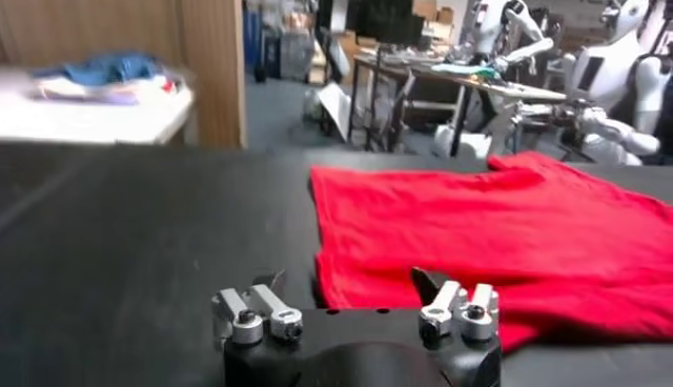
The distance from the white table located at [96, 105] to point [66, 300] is 59.3 cm.
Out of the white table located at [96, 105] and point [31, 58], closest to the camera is the white table located at [96, 105].
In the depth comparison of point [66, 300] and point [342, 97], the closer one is point [66, 300].
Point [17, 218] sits 31.8 cm from the camera.
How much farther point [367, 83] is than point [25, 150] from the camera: 325.0 cm.
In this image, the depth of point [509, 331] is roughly 25.2 cm.
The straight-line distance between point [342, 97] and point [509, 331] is 329.7 cm.
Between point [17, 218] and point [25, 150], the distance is 19.7 cm.
